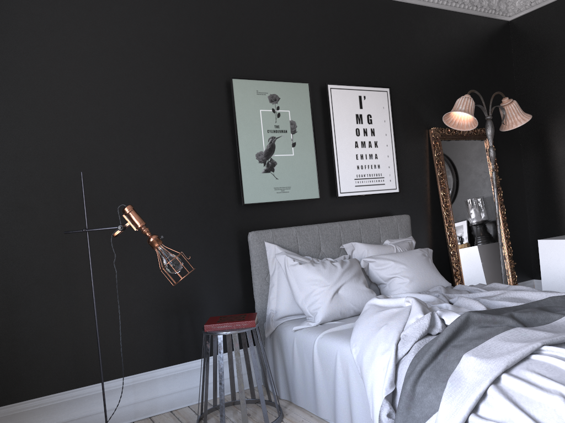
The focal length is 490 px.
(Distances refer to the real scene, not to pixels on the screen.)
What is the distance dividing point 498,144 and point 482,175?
0.57 metres

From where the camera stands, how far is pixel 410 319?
2805 millimetres

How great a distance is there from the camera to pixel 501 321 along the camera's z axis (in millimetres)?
2484

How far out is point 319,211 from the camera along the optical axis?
4513mm

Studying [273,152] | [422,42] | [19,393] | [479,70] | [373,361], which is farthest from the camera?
[479,70]

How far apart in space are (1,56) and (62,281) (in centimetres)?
158

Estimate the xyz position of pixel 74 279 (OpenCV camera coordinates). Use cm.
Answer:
(-147, 41, 346)

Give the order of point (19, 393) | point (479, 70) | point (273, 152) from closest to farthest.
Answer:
point (19, 393)
point (273, 152)
point (479, 70)

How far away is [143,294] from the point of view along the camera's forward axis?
3696mm

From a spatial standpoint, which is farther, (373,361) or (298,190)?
(298,190)

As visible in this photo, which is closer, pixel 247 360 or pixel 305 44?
pixel 247 360

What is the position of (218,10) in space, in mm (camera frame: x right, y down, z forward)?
(-538, -1769, 4094)

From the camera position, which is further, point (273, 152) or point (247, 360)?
point (273, 152)

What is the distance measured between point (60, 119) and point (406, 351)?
109 inches

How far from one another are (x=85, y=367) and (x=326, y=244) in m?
2.15

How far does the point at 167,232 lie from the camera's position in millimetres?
3805

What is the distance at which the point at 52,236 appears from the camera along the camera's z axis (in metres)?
3.41

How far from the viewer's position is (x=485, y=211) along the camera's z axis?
5487mm

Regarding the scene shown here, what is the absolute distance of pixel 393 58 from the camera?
198 inches

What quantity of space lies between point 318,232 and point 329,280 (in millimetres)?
706

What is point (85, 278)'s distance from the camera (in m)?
3.50

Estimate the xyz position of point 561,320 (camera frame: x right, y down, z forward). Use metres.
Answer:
(1.45, 0.52, 2.55)

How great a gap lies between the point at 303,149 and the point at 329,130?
15.6 inches
